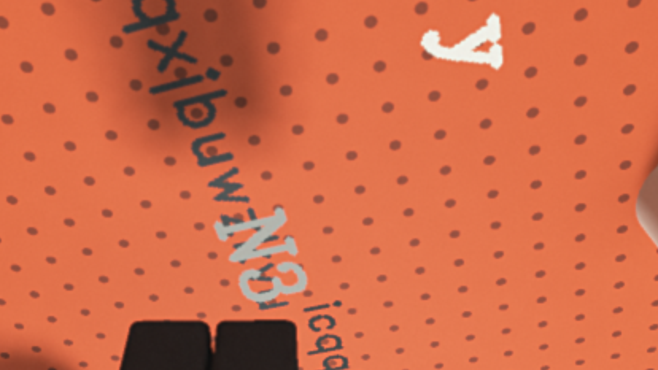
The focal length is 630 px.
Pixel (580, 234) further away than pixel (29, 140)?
yes

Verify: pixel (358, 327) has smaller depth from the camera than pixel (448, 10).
no

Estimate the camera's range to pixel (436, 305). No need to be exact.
14 centimetres

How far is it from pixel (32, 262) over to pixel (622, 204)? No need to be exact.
12 centimetres

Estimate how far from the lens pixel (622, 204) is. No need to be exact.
13 centimetres

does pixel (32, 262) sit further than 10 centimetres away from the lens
yes

